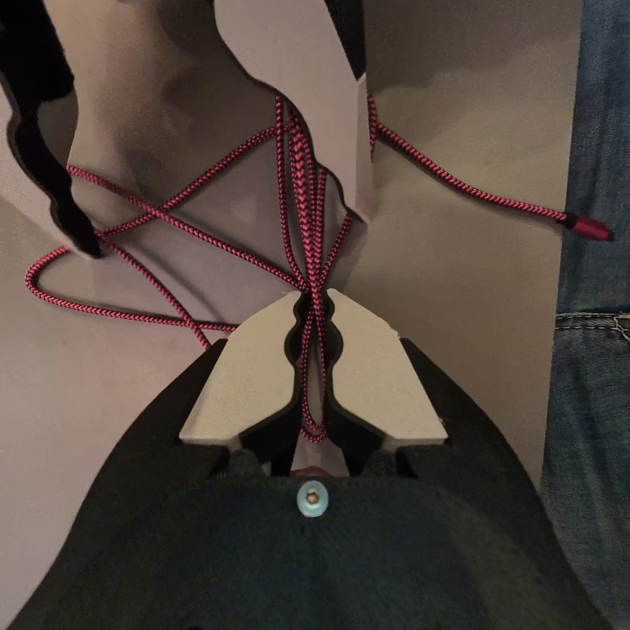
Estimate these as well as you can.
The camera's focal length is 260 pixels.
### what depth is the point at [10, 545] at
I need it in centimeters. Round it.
17 centimeters

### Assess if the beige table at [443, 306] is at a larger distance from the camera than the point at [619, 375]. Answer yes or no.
No

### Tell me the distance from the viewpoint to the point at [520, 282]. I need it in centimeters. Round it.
14 centimeters

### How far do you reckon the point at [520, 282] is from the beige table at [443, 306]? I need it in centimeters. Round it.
4 centimeters

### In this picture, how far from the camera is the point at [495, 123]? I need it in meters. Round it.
0.13 meters

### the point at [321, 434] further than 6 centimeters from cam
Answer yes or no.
Yes

